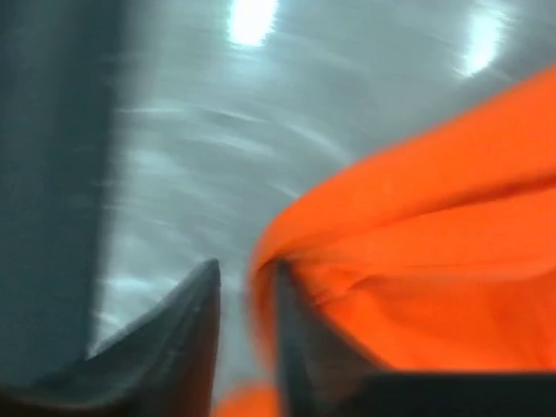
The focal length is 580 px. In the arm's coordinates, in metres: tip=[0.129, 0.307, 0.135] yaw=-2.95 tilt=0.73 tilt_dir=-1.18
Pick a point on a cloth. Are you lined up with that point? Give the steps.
Cloth: pixel (537, 235)
Spot straight below the gripper: (305, 199)
Gap right in the image ≈ 0.097 m
Gap up in the image ≈ -0.008 m
Image right, in the arm's axes = (cos(yaw), sin(yaw)) = (cos(-2.95), sin(-2.95)) = (-0.982, -0.190)
Image up, in the arm's axes = (-sin(yaw), cos(yaw)) = (0.190, -0.982)
Move = gap right × image right + gap up × image up = 0.097 × (-0.982, -0.190) + (-0.008) × (0.190, -0.982) = (-0.097, -0.011) m
Target = tip + move = (0.129, 0.307) + (-0.097, -0.011) = (0.032, 0.296) m
Length of the move = √((-0.097)² + (-0.011)²) = 0.098 m
Lined up (within 0.02 m)? 0.098 ≥ 0.02, so no
